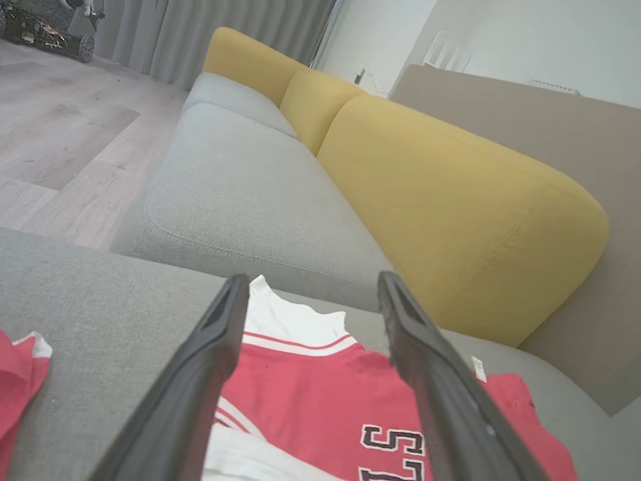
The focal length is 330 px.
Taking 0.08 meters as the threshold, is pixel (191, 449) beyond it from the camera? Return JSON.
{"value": false}
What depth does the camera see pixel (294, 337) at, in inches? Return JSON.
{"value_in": 13.4}
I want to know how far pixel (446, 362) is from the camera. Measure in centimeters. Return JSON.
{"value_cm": 7.1}
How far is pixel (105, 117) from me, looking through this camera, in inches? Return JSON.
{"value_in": 66.2}
